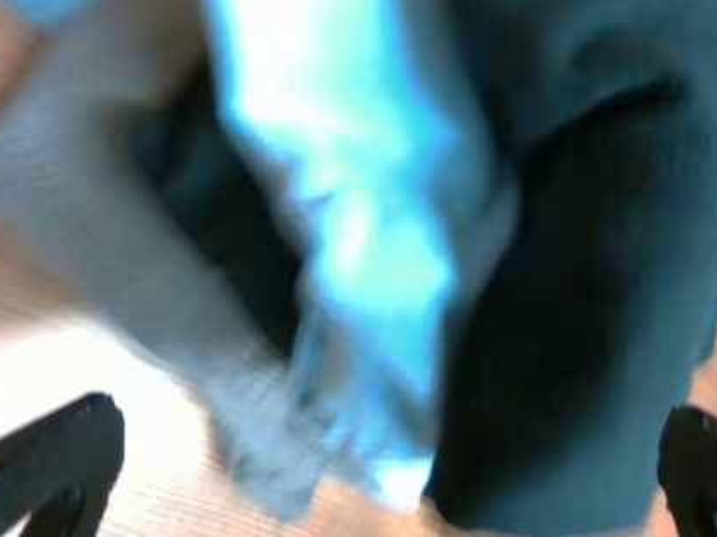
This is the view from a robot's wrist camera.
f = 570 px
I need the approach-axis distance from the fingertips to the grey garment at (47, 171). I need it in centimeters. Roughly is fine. About 11 cm
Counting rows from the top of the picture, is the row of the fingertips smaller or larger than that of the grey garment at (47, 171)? Larger
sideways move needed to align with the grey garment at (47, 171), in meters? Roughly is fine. Left 0.12 m
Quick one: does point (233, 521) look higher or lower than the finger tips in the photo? Lower
